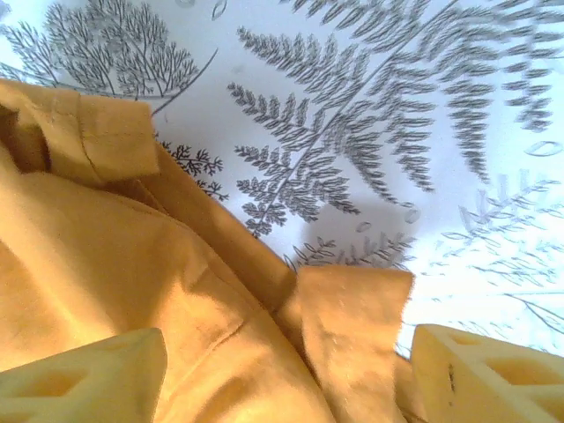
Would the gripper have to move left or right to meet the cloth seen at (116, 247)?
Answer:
left
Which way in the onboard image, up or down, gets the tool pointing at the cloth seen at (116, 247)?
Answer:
up
